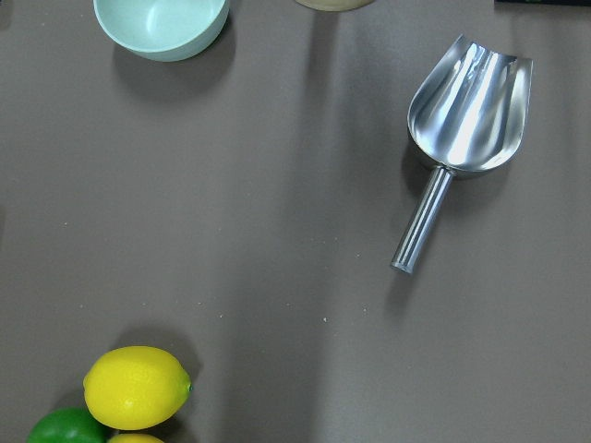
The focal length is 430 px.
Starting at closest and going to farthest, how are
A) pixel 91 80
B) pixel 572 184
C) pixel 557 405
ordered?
pixel 557 405, pixel 572 184, pixel 91 80

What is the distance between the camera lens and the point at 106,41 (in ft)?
1.538

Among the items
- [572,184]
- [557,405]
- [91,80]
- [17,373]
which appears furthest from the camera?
[91,80]

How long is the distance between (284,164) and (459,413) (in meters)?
0.274

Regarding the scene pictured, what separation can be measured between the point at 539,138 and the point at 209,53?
13.34 inches

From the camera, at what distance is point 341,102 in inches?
16.77

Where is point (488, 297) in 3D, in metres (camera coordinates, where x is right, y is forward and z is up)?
(0.171, 0.380, -0.069)

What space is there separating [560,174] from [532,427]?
0.733 feet

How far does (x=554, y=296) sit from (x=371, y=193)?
18.4 centimetres

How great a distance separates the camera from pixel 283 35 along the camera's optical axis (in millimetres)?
445

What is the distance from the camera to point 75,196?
44.2 centimetres

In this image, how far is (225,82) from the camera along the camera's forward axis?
1.457ft

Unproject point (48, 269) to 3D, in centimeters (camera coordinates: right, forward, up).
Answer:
(-25.1, 43.2, -5.1)

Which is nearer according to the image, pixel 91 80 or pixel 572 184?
pixel 572 184

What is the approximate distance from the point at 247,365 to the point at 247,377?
11 mm

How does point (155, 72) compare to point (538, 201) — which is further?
point (155, 72)

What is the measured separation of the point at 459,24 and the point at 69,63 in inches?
16.35

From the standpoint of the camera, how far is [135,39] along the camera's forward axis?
1.433 feet

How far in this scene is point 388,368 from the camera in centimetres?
38.0

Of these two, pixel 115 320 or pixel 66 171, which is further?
pixel 66 171

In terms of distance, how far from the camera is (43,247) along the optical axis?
0.437m

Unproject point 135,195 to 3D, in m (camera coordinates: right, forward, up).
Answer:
(-0.164, 0.435, 0.025)

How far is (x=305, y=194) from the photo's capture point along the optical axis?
41.5 cm
